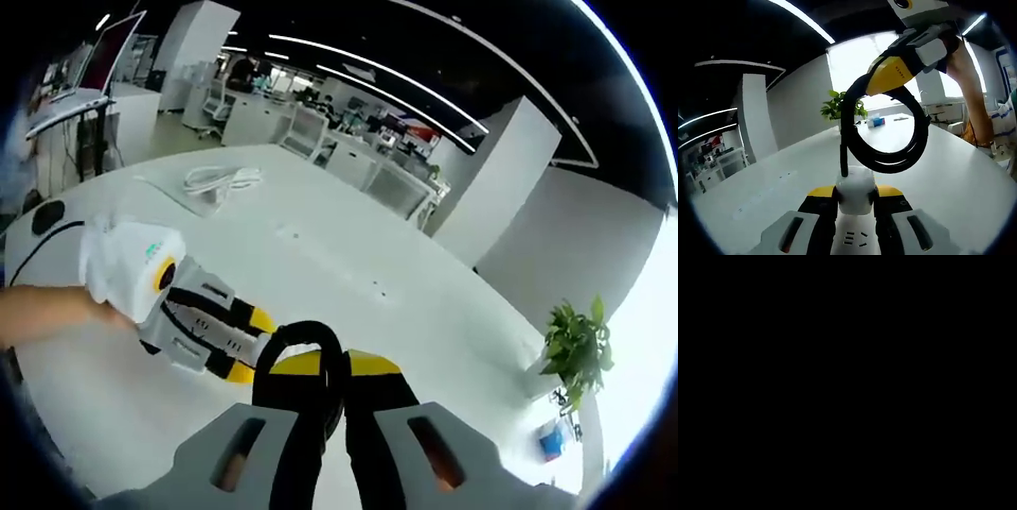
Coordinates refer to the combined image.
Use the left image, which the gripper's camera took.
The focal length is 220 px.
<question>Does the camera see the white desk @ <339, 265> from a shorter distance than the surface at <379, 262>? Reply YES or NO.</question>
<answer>YES</answer>
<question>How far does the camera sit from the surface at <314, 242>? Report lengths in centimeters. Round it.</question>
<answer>52 cm</answer>
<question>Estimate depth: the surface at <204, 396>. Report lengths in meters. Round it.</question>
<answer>0.18 m</answer>
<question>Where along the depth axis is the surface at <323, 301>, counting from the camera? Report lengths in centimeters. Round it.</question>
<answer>39 cm</answer>
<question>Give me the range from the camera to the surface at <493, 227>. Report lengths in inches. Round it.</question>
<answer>88 in</answer>
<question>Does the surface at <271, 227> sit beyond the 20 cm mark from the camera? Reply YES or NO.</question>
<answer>YES</answer>
